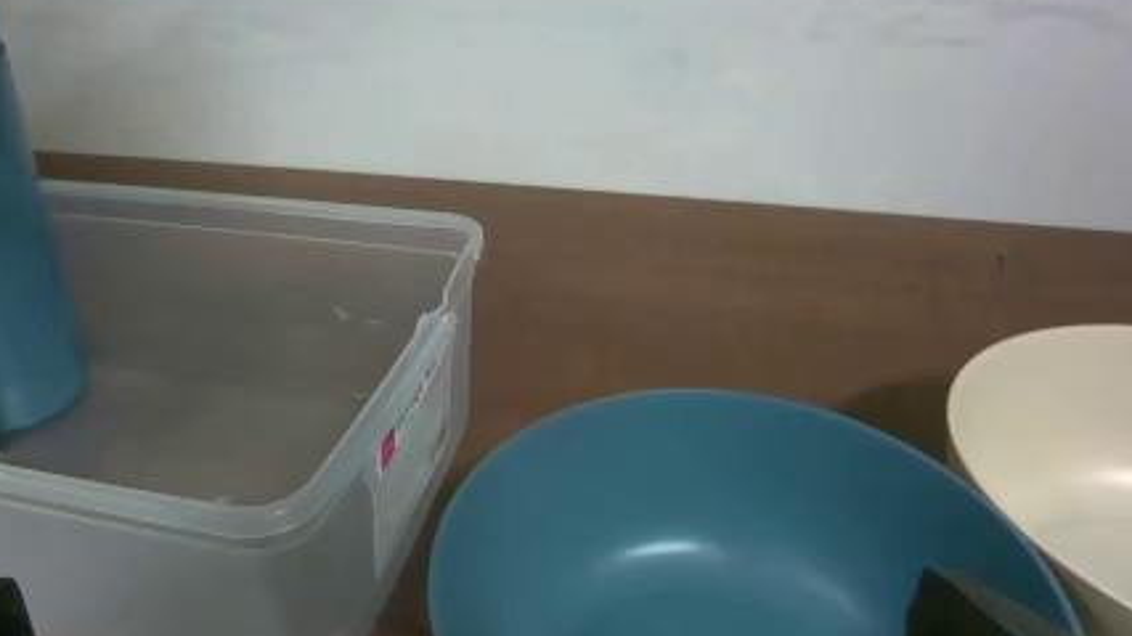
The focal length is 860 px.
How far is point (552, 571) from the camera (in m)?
0.29
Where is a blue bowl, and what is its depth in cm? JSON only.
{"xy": [687, 541], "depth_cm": 31.1}
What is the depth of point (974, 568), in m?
0.25
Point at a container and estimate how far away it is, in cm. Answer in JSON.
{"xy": [194, 515], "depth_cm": 22.5}
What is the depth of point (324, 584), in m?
0.25
